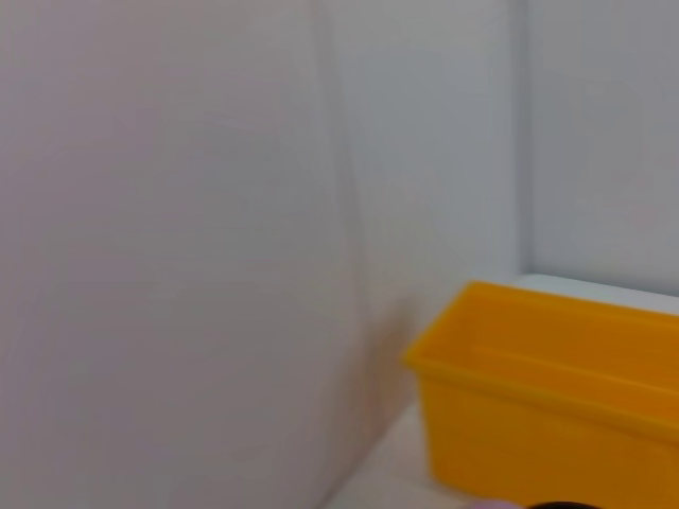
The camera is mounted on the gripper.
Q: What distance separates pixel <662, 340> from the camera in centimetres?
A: 48.1 centimeters
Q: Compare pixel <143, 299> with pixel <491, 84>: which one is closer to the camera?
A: pixel <143, 299>
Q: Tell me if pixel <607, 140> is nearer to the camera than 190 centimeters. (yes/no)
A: yes
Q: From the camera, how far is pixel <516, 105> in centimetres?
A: 63.6 centimeters
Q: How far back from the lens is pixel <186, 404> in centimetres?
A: 36.8 centimeters
